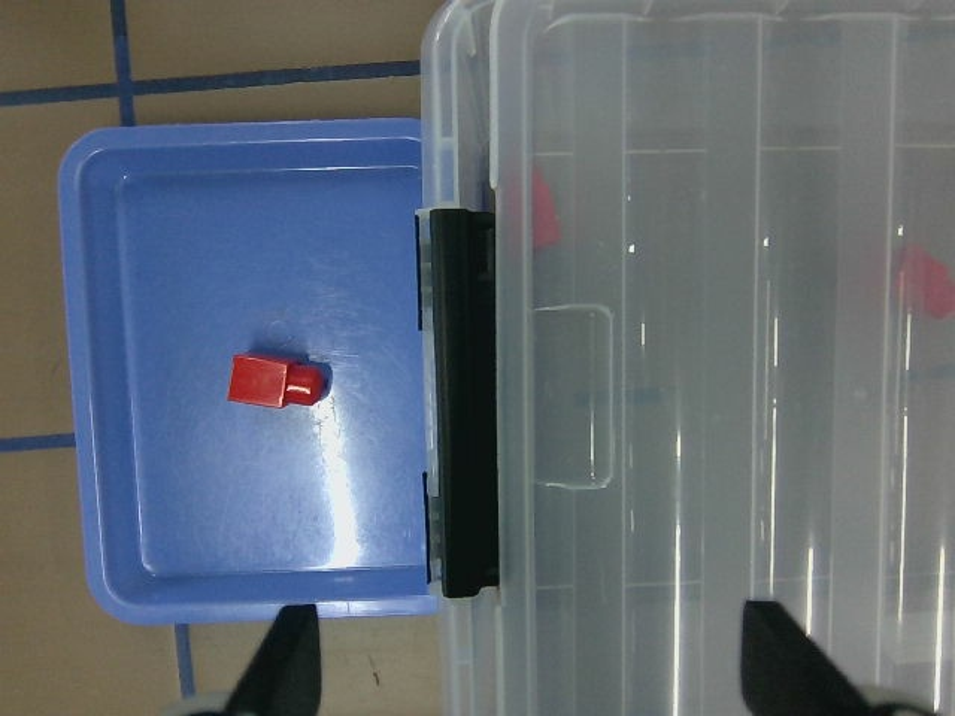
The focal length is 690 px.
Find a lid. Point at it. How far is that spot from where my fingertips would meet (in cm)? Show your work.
Where the fingertips would meet: at (534, 608), depth ≈ 16.0 cm
Lid: at (224, 242), depth ≈ 47.9 cm
Forward = object depth − fingertip depth = 47.9 − 16.0 = 31.9 cm
Right of the fingertips ≈ -19.2 cm
Down from the fingertips ≈ -13.8 cm
Distance = √(forward² + right² + down²) = √(31.9² + (-19.2)² + (-13.8)²) = 39.7 cm
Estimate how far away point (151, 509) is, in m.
0.490
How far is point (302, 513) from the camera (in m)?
0.492
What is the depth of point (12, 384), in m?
0.485
